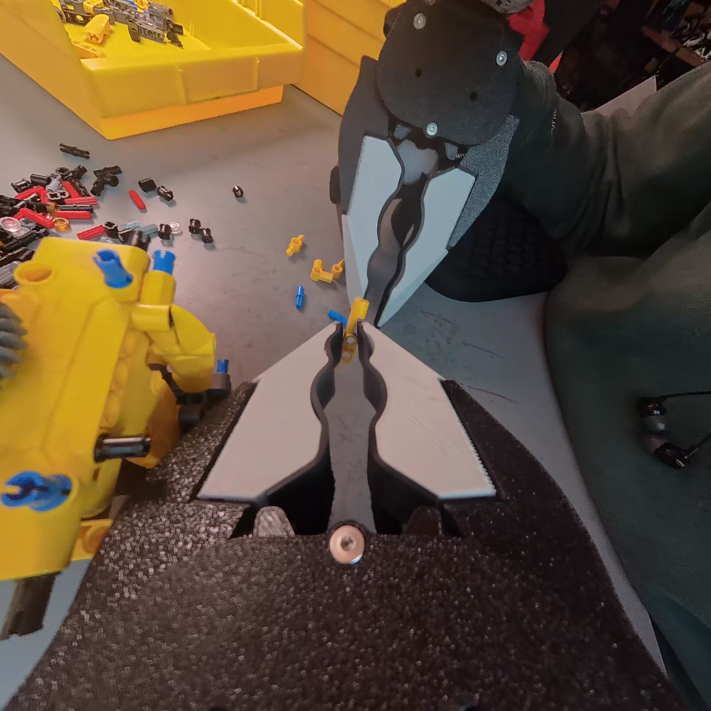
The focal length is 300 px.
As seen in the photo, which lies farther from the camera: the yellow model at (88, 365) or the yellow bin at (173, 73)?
The yellow bin is farther.

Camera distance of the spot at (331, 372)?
Maybe 103 millimeters.

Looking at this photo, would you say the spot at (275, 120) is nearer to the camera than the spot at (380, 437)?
no

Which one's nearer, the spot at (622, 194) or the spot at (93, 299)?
The spot at (93, 299) sits closer.

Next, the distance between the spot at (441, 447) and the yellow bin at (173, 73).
It's about 305 millimeters.

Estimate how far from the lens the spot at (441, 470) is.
It's about 69 millimeters away.

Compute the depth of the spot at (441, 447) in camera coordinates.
The depth is 75 millimeters.

